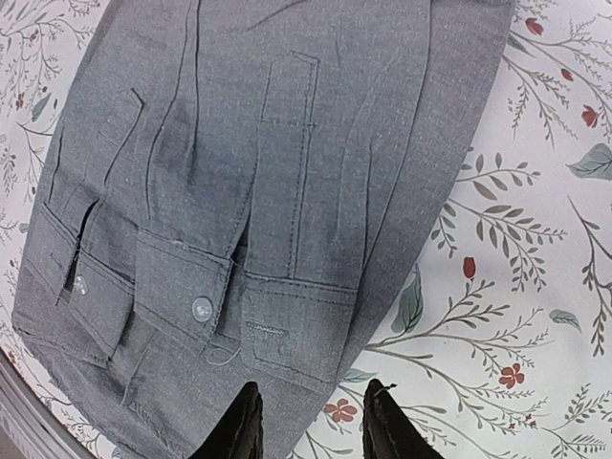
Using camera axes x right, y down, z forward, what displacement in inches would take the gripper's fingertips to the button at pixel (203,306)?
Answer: -2.0, -0.6, 2.1
